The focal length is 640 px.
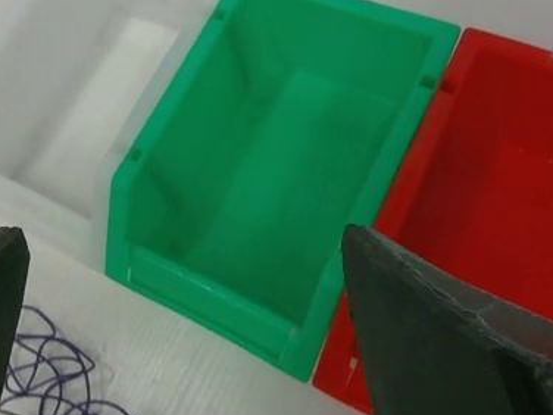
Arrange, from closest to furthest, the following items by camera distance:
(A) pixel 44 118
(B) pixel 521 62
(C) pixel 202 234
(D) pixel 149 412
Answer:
(B) pixel 521 62 → (D) pixel 149 412 → (C) pixel 202 234 → (A) pixel 44 118

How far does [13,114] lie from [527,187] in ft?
0.99

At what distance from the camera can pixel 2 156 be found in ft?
1.26

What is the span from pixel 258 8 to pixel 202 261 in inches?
5.75

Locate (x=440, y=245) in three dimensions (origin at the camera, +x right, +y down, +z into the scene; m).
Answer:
(0.085, 0.019, 0.354)

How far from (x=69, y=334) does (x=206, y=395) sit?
87 mm

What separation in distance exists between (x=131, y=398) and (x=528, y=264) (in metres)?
0.22

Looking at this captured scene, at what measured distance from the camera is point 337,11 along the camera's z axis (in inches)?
12.86

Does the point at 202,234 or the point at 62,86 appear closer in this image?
the point at 202,234

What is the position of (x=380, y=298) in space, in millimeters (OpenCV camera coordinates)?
(19, 17, 126)

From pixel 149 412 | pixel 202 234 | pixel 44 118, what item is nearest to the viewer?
pixel 149 412

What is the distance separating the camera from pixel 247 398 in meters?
0.34

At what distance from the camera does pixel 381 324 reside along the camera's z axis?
12.6 centimetres

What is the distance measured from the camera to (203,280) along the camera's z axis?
318mm

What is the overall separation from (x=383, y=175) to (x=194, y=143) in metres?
0.11

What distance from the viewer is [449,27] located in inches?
12.35

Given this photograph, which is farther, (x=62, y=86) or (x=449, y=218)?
(x=62, y=86)

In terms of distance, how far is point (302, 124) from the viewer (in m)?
0.39

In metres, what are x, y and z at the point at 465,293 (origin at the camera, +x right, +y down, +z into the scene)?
(0.029, 0.013, 0.107)

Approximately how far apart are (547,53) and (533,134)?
2.32 inches

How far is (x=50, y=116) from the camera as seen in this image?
15.98 inches

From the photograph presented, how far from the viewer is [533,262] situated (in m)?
0.35
